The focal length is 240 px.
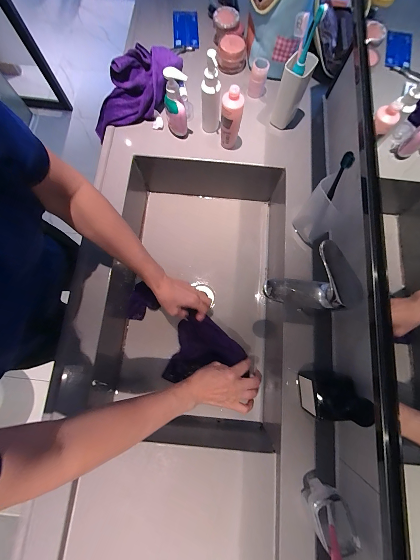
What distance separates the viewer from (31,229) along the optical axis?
311mm

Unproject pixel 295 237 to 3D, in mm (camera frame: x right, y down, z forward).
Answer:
(187, -92, 518)

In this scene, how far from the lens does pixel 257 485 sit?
427 millimetres

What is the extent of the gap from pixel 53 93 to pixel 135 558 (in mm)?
2106

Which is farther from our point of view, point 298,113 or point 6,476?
point 298,113

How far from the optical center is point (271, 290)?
0.38m

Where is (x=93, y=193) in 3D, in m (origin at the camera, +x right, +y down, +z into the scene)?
(-0.178, -0.132, 0.363)

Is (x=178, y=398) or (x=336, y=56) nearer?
(x=178, y=398)

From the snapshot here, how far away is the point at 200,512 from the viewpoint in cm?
42.9

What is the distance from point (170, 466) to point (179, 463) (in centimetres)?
1.7

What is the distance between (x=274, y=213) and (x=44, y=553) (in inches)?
33.78

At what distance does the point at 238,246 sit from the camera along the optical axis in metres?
0.68

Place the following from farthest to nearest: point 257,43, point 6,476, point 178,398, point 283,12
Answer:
1. point 257,43
2. point 283,12
3. point 178,398
4. point 6,476

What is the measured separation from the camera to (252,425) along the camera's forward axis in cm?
55.9

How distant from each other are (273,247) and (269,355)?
296 millimetres

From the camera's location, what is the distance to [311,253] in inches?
20.14

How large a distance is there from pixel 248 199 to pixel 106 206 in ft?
1.42

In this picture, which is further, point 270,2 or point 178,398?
point 270,2

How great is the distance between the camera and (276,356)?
59.8 cm

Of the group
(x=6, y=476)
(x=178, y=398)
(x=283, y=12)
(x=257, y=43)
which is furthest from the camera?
(x=257, y=43)

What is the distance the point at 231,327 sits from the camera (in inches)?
24.47

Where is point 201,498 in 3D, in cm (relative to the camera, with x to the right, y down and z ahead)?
(-1.6, 40.0, 43.3)

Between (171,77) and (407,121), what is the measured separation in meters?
0.57
